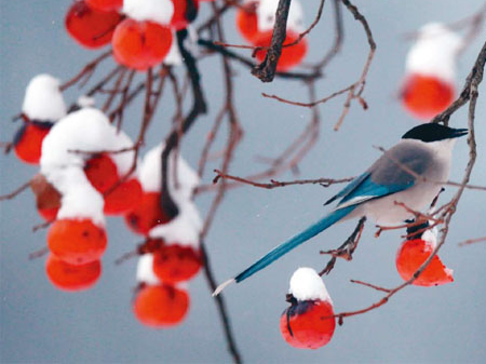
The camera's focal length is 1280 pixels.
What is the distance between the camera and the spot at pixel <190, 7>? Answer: 148 cm from the camera.
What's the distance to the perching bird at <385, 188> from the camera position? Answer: 125 cm.
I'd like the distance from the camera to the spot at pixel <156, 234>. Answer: The depth is 154 cm.
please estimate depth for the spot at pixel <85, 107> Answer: Approximately 152 cm.
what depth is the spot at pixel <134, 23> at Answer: 139 cm or so.
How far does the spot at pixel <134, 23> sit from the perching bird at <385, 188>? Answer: The distance is about 35 cm.
